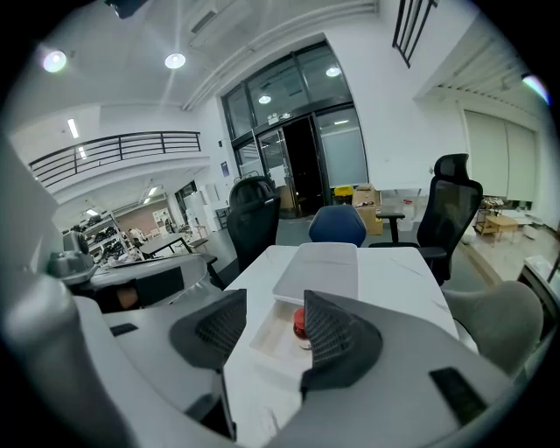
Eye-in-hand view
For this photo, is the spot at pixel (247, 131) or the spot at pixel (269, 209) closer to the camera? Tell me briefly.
The spot at pixel (269, 209) is nearer.

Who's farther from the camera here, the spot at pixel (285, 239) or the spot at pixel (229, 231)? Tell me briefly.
The spot at pixel (285, 239), it's more distant.

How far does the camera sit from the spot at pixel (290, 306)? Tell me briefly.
Its depth is about 0.30 meters.

